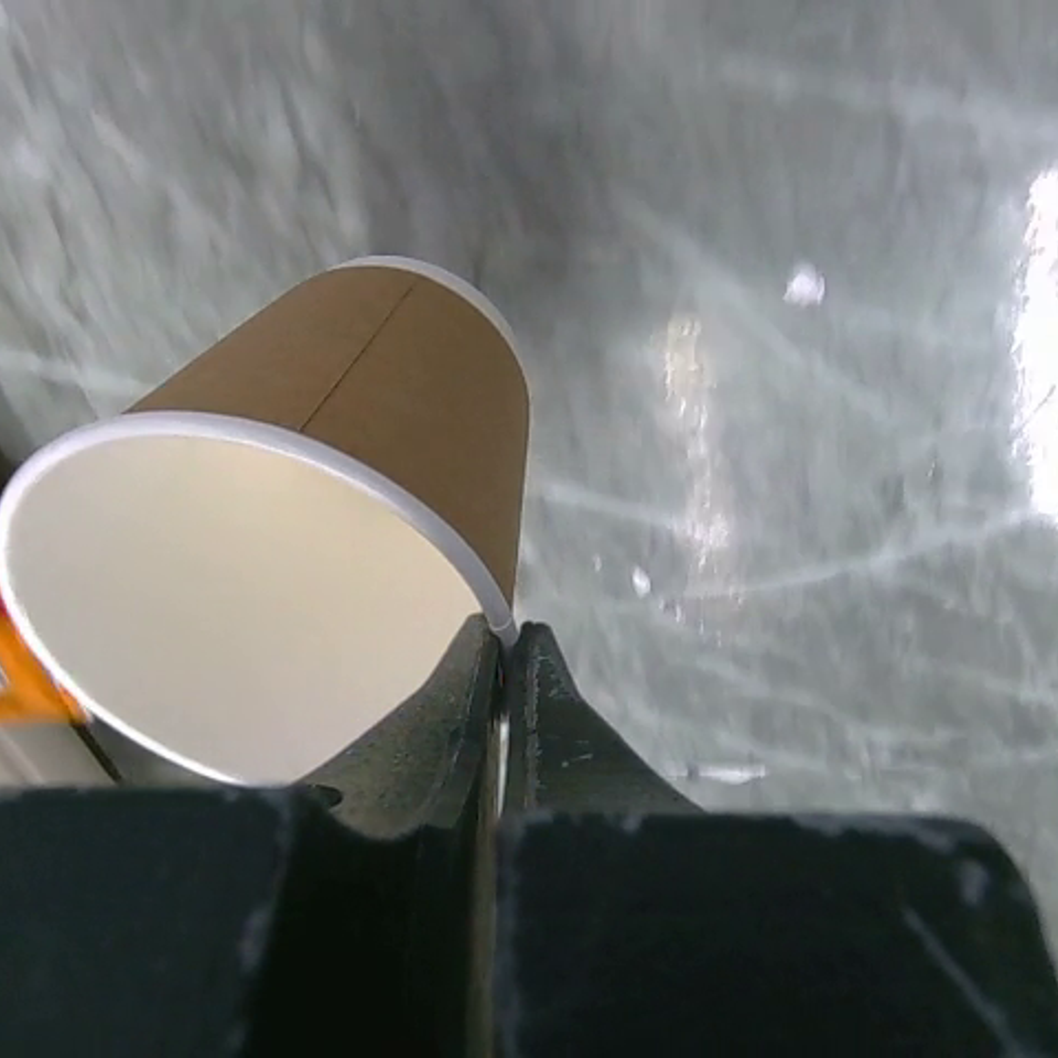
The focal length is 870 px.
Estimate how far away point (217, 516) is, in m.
0.166
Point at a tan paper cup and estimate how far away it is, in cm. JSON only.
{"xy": [247, 560], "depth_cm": 17.2}
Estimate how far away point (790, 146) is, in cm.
21.2
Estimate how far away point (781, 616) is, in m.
0.280
